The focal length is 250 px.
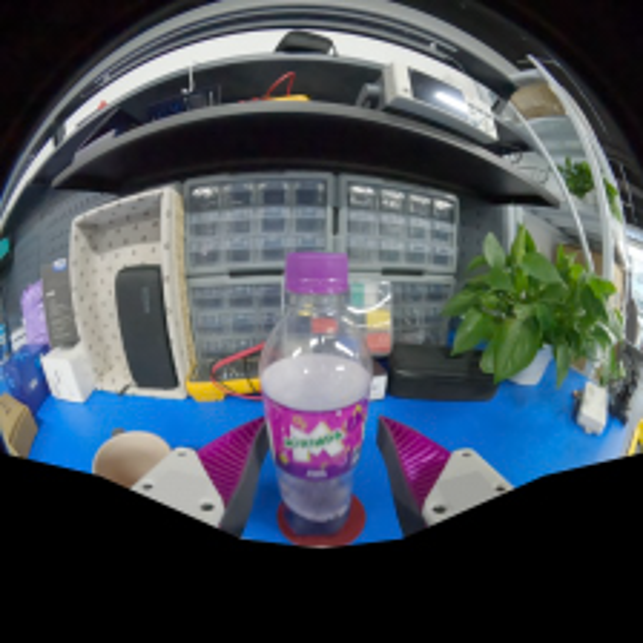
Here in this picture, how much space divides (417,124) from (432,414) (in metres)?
0.450

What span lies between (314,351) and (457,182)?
27.17 inches

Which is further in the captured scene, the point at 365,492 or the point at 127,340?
the point at 127,340

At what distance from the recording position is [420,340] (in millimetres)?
540

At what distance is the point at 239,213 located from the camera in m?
0.395

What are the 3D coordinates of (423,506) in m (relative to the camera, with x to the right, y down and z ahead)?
(0.034, 0.063, 0.062)

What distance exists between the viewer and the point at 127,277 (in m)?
0.298

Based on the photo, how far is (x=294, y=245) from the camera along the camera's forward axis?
1.415 ft

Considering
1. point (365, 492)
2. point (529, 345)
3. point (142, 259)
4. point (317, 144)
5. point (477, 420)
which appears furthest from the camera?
point (317, 144)

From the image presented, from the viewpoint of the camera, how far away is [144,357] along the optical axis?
0.345 metres

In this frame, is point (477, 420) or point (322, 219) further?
point (322, 219)

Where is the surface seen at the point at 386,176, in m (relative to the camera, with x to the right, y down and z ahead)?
(0.169, -0.383, 0.575)

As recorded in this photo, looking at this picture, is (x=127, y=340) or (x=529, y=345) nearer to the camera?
(x=529, y=345)

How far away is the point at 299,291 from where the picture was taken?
4.12 inches

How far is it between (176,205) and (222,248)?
11.9 cm

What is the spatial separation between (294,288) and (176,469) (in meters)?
0.095

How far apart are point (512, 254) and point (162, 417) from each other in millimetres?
678

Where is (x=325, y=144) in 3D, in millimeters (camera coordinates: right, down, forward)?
(6, -329, 386)

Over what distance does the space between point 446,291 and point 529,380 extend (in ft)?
0.940

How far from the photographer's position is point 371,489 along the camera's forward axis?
228 mm

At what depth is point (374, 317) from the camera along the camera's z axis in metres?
0.438

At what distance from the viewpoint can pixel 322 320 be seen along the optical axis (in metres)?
0.106

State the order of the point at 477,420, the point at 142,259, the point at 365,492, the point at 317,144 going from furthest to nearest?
1. the point at 317,144
2. the point at 142,259
3. the point at 477,420
4. the point at 365,492
